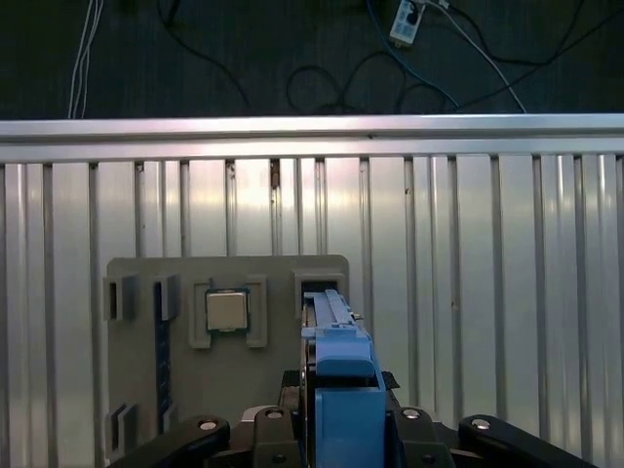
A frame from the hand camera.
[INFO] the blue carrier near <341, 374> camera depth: 4.8 in
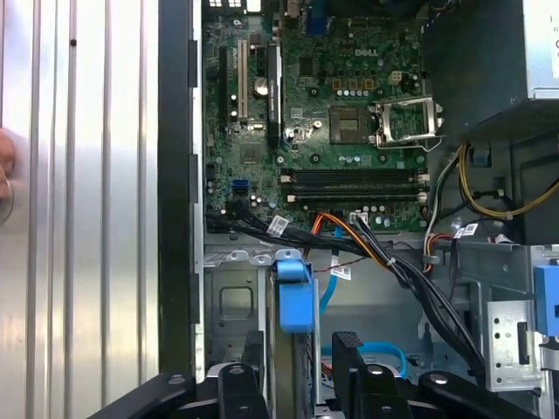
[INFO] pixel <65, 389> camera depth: 14.6 in
